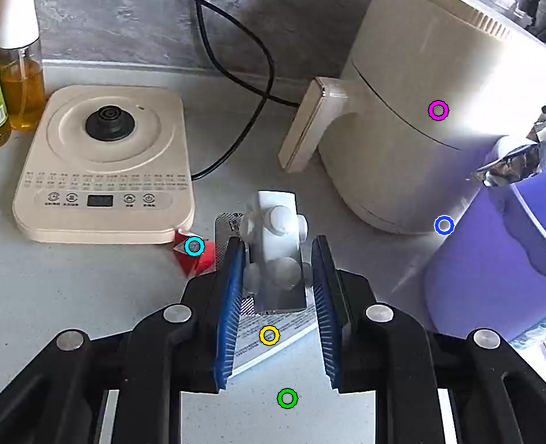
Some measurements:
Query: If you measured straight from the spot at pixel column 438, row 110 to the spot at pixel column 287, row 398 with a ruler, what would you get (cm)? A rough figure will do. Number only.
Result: 27
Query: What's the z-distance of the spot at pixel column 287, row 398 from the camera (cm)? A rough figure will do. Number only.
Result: 25
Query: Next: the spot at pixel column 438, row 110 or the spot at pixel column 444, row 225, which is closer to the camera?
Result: spot at pixel column 438, row 110
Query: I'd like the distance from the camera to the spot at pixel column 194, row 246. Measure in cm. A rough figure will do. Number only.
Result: 30
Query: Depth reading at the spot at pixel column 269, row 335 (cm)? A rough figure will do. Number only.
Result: 26
